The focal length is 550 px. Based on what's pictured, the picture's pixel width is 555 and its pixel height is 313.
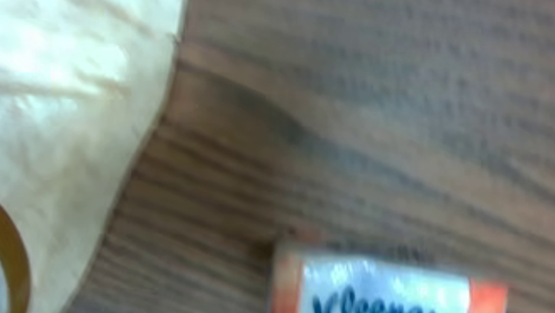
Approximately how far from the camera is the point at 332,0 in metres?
0.142

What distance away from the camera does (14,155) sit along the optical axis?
11.6cm

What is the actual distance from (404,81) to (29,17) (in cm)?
9.1

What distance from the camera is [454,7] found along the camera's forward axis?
14.2 cm

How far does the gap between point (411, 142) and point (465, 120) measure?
15 mm

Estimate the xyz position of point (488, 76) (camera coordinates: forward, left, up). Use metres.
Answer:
(0.142, -0.053, 0.020)

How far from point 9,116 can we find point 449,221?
0.108m

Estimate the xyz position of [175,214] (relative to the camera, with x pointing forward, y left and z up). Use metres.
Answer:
(0.140, 0.026, -0.015)

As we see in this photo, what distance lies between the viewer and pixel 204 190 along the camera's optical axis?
14.0 centimetres

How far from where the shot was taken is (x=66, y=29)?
0.127 metres

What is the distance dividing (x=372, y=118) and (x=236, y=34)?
4.1cm

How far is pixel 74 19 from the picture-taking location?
0.129 metres

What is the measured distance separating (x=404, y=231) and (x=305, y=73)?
48 mm

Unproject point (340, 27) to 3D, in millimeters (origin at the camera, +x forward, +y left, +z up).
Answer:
(142, -16, 32)

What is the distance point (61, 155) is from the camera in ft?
0.398

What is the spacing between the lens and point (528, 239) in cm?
14.2

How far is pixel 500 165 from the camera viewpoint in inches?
5.59
